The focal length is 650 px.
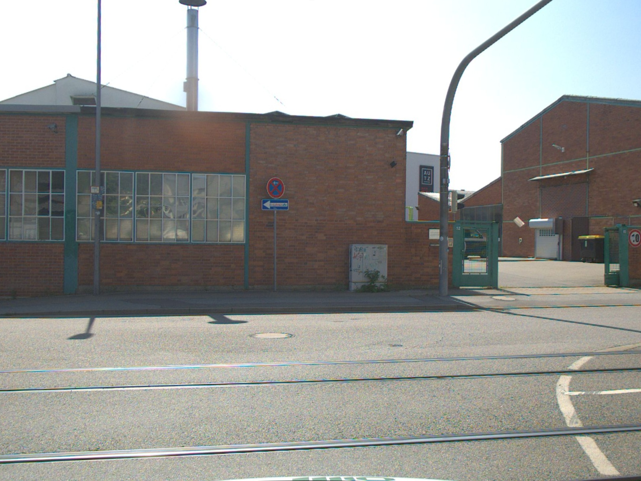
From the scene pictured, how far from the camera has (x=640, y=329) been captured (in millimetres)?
12003

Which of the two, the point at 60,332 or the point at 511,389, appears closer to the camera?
the point at 511,389

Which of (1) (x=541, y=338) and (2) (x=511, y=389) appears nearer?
(2) (x=511, y=389)

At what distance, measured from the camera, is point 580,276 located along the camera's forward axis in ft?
82.6

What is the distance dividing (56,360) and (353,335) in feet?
15.8

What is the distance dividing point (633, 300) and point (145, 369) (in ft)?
52.5

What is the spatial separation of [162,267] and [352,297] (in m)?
5.66

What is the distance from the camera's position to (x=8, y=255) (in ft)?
60.2

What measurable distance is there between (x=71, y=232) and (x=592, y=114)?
27.6 metres

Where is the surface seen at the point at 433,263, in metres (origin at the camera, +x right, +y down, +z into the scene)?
(3.60, 0.72, 20.67)

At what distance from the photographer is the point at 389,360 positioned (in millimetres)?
8350

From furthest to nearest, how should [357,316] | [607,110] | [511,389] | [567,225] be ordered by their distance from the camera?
[567,225], [607,110], [357,316], [511,389]

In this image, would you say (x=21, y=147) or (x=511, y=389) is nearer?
(x=511, y=389)

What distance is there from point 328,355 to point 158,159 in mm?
11907

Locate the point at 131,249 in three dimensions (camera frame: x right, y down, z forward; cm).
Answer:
(-553, 26, 1879)

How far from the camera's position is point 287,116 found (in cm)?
1949

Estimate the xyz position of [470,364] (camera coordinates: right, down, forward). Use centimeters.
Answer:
(187, 148, 813)

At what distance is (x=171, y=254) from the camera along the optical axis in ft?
62.4

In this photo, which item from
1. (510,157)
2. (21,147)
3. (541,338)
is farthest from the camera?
(510,157)

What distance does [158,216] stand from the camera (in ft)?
62.1

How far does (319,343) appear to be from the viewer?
995 cm

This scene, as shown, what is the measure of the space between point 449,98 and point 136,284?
410 inches

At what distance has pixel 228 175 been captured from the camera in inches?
760
